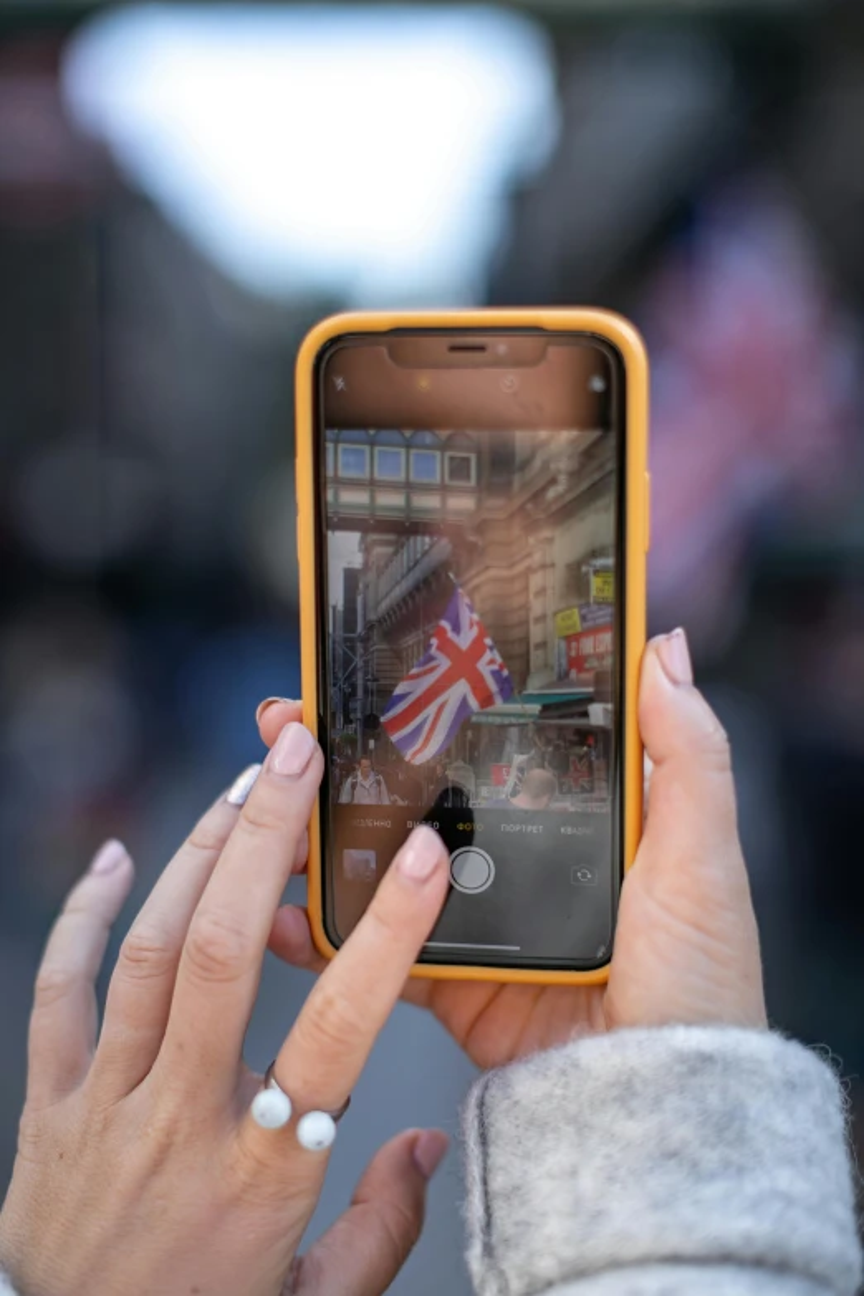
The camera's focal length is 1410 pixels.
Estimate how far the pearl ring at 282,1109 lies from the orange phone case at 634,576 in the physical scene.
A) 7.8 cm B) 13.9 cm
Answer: B
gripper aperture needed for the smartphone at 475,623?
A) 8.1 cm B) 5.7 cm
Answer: A
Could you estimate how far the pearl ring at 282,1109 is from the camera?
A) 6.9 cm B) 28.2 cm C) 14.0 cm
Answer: B
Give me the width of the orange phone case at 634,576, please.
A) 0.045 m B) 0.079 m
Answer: B
